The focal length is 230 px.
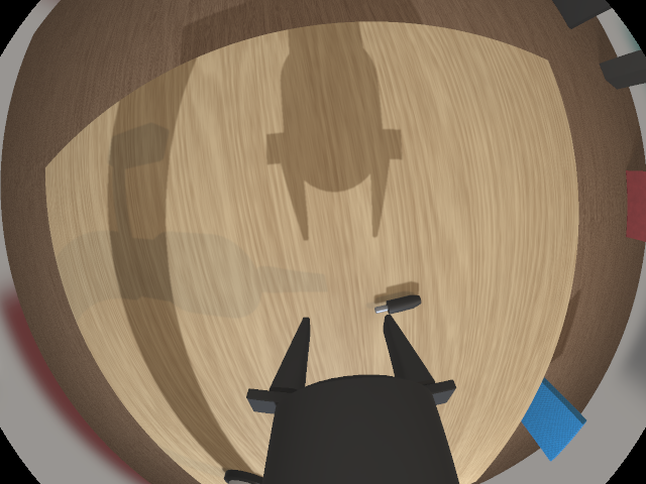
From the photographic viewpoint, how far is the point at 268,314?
0.189 m

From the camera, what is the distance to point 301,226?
175 mm

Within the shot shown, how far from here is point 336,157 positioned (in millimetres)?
165

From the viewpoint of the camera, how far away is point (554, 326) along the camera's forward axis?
0.650 ft

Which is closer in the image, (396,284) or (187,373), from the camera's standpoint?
(396,284)

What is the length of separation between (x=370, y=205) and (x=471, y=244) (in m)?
0.101

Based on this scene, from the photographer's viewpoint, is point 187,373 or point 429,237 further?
point 187,373

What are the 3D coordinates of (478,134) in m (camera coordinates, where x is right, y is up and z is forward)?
(0.139, 0.096, 0.158)

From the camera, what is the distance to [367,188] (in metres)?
0.169

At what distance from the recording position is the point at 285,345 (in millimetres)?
195

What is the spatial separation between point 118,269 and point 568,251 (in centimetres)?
54.4

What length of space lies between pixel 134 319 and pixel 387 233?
286mm

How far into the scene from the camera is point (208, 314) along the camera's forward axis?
7.51 inches

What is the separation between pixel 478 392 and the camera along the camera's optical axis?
214 millimetres

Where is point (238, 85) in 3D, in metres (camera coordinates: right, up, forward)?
(-0.070, 0.131, 0.153)

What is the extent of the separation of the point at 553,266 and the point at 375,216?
0.246m

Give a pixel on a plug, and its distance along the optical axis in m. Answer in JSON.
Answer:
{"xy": [400, 305], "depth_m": 0.175}
